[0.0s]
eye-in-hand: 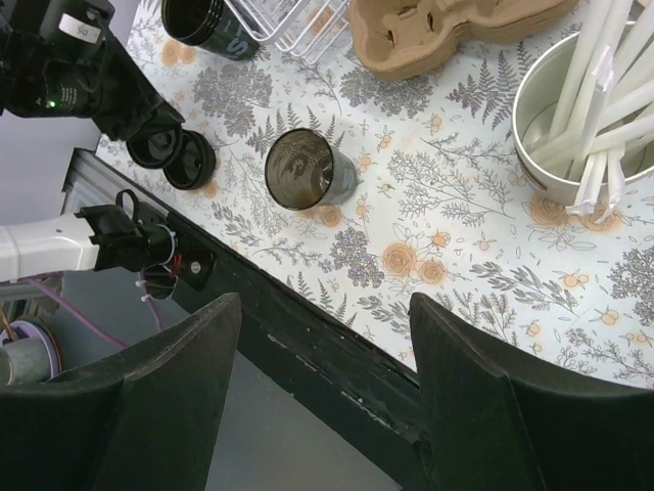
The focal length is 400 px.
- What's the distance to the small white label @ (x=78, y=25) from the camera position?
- 320 millimetres.
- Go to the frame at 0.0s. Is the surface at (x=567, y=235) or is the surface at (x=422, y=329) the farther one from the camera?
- The surface at (x=567, y=235).
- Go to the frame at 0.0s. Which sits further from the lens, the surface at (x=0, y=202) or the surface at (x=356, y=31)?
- The surface at (x=0, y=202).
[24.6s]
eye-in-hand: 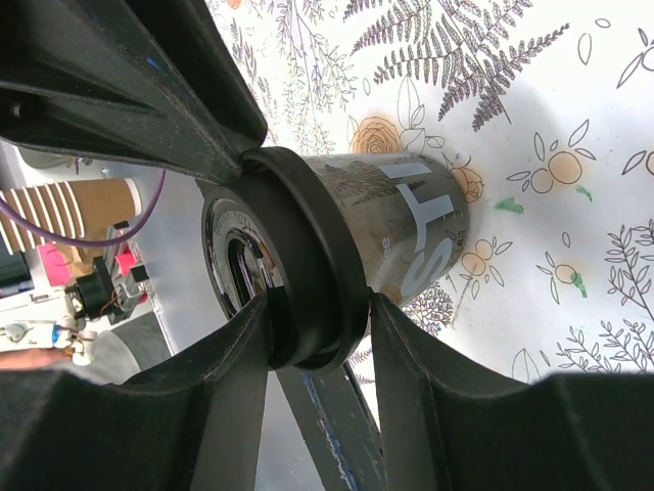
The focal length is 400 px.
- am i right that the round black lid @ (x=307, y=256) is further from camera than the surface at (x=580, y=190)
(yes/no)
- No.
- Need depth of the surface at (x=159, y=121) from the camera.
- 123 millimetres.
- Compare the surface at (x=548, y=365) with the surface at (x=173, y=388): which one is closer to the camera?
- The surface at (x=173, y=388).
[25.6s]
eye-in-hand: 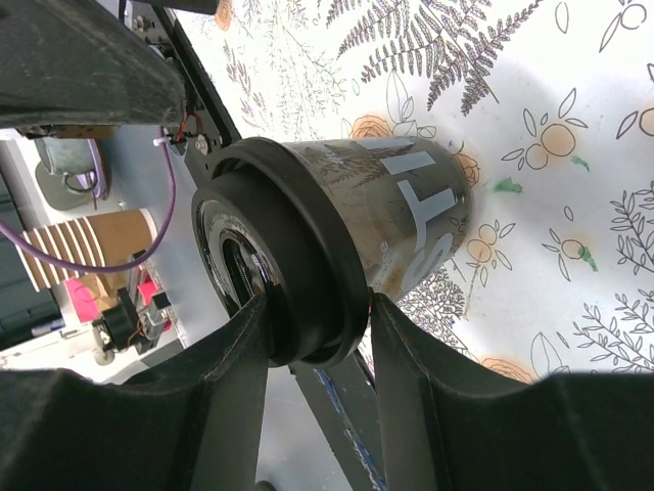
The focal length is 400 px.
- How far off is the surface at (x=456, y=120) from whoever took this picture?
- 179 millimetres.
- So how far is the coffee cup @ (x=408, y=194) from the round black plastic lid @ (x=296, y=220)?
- 49 millimetres.
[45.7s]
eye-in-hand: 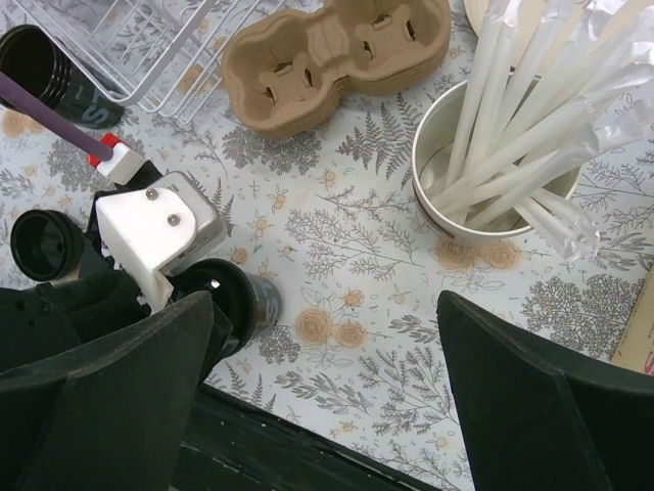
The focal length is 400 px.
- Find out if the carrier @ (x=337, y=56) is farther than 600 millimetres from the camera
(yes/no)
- No.
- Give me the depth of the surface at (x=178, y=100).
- 488 millimetres.
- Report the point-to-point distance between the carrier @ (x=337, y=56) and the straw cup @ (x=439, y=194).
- 154 millimetres.
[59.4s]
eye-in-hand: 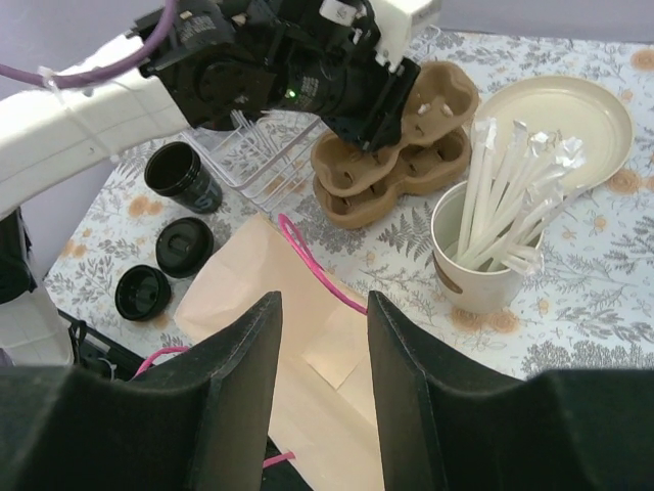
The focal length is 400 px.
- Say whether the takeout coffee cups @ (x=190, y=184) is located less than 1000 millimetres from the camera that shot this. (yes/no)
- Yes.
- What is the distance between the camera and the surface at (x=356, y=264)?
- 578 millimetres.
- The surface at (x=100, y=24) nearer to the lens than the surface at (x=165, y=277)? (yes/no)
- No.
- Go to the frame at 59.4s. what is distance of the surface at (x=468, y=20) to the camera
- 673 millimetres.
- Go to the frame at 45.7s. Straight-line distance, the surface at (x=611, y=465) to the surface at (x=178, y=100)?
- 528 millimetres.
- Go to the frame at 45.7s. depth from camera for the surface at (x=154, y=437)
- 101 millimetres.
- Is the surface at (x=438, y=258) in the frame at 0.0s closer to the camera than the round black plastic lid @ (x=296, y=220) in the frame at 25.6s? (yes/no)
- No.
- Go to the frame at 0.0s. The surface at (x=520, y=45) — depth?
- 414 millimetres.
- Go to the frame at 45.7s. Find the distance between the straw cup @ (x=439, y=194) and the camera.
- 355 millimetres.
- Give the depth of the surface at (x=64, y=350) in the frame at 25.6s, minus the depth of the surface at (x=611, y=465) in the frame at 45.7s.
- 959 millimetres.
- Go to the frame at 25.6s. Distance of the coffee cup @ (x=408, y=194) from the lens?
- 148 millimetres.
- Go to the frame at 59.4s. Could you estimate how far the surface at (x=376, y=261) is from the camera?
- 571 millimetres.
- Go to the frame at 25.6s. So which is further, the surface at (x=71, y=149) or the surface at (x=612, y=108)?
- The surface at (x=71, y=149).
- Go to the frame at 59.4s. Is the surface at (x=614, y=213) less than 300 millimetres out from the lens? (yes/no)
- No.
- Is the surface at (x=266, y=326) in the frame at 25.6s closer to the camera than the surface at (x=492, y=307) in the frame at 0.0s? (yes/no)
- Yes.
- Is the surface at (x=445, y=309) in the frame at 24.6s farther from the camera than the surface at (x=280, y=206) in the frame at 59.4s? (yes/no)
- No.
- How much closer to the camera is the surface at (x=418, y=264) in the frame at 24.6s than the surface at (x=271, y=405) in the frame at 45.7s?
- 292 millimetres.
